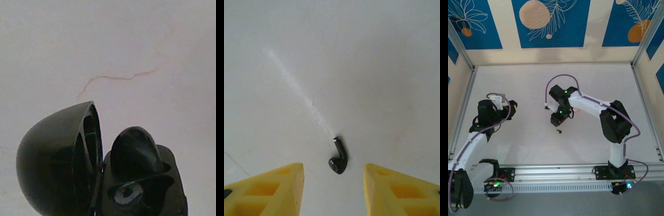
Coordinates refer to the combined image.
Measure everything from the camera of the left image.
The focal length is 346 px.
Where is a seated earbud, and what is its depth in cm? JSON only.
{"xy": [140, 150], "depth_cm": 8.8}
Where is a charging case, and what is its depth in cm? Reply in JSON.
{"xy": [143, 204], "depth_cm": 7.9}
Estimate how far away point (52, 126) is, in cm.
8.1
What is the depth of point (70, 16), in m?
0.32
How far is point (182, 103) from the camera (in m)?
0.33
